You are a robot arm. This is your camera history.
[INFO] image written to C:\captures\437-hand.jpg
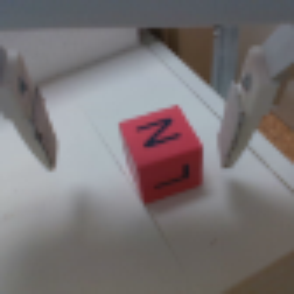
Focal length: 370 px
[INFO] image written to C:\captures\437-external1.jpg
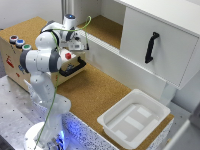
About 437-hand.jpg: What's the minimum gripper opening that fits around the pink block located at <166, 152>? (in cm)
3.6 centimetres
